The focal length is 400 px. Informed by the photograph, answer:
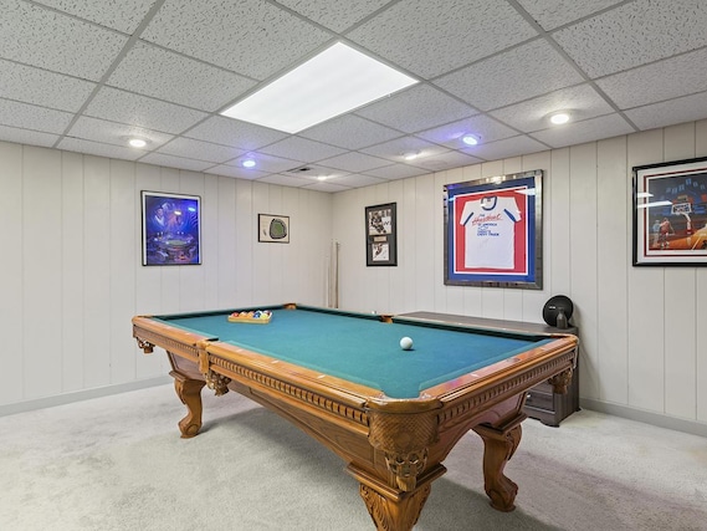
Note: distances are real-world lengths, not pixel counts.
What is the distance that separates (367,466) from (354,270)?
14.0ft

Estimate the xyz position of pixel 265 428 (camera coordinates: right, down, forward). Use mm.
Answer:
(-681, 1264, 3125)

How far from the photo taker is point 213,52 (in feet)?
6.58

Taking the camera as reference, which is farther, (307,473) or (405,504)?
(307,473)

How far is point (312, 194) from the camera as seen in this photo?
581 centimetres

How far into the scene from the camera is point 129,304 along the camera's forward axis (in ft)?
13.8

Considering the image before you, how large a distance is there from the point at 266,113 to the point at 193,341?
5.42 ft

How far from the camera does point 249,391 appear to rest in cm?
225

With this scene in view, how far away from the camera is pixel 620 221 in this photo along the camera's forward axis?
3.24 m

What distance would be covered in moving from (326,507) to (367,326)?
113 cm

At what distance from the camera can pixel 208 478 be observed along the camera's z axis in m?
2.40

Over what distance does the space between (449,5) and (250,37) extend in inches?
35.7

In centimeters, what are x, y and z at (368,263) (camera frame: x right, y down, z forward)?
(21, -3, 543)

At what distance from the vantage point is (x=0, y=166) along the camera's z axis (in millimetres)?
3526

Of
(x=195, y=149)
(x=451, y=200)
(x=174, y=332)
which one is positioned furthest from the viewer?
(x=451, y=200)

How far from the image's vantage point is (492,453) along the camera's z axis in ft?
6.78

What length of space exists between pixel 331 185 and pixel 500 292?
8.80ft

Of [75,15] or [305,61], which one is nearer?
[75,15]

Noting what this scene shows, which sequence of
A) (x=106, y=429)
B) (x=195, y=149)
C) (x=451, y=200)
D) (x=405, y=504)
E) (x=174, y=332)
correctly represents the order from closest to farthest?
(x=405, y=504)
(x=174, y=332)
(x=106, y=429)
(x=195, y=149)
(x=451, y=200)

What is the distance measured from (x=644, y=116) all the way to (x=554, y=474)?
98.4 inches

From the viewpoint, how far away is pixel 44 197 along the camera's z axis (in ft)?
12.3

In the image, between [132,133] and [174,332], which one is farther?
[132,133]

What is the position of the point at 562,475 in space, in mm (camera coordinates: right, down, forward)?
(1256, 1262, 2352)
